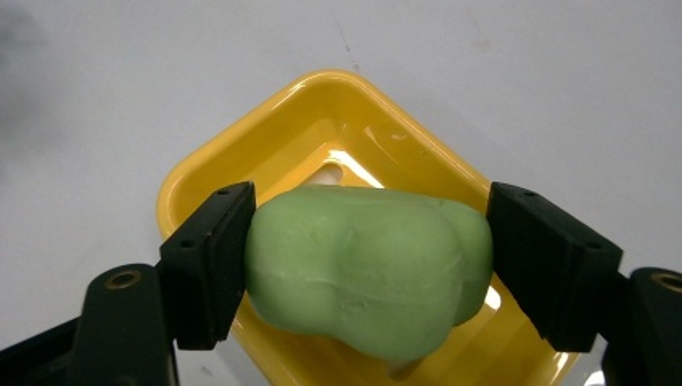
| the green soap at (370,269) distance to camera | 2.6 inches. |
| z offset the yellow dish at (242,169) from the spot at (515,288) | 2.2 inches. |
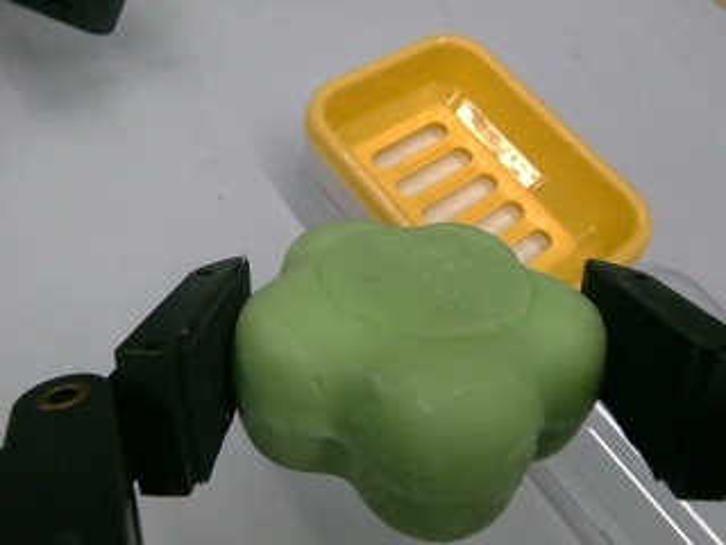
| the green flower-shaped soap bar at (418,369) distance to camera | 2.6 inches. |
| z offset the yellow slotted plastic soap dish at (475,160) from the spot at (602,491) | 1.9 inches. |
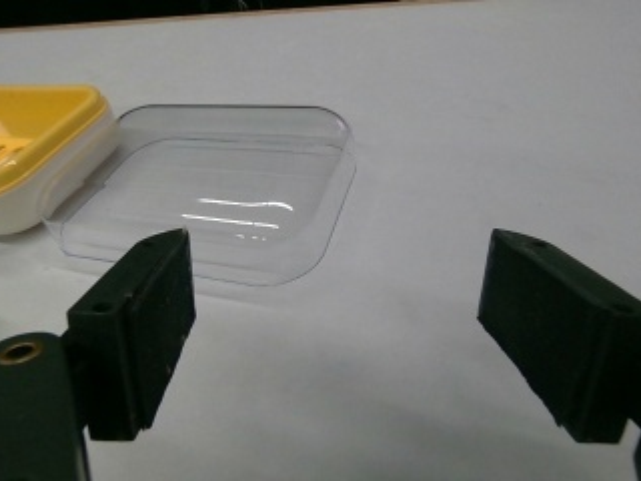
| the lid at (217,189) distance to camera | 8.2 inches. |
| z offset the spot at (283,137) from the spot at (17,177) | 2.1 inches. |
